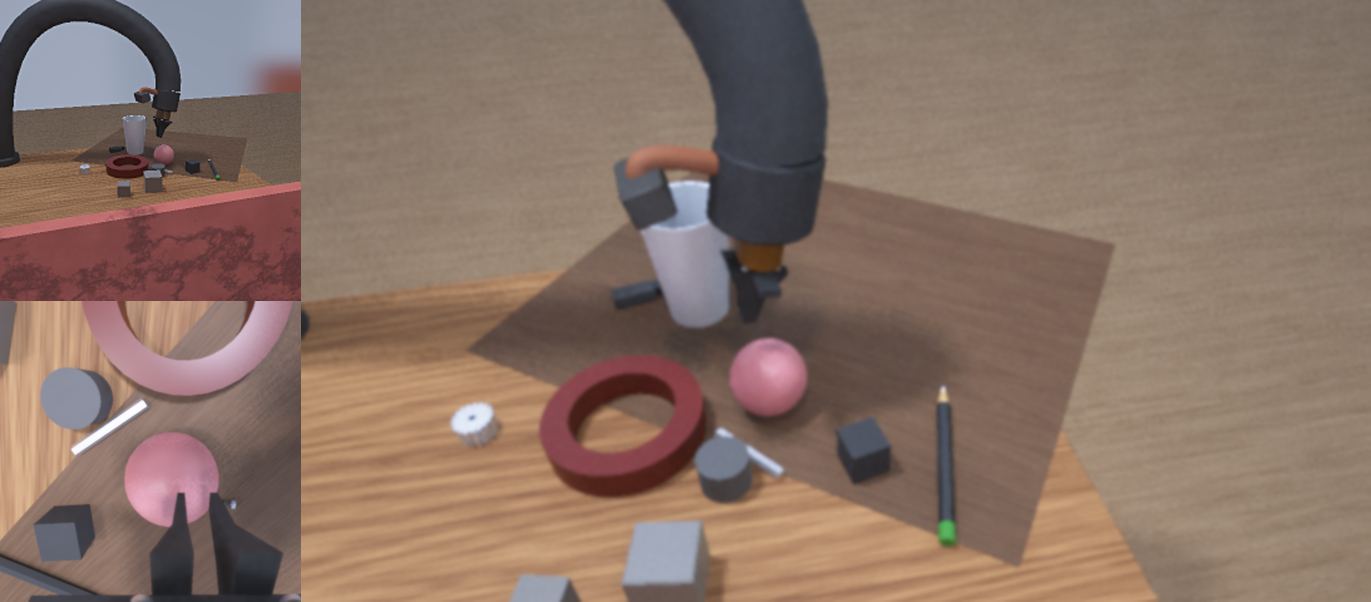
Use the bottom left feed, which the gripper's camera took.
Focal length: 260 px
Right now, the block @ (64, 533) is 11 centimeters from the gripper tips.
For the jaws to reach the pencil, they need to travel 12 centimeters left, 11 centimeters down and 5 centimeters forward.
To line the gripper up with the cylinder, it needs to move 7 centimeters left.
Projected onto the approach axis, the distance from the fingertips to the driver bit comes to 8 centimeters.
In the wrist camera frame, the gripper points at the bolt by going down.
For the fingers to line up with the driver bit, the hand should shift 5 centimeters left.
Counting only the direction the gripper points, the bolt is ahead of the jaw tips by 6 centimeters.
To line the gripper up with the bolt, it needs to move 3 centimeters right.
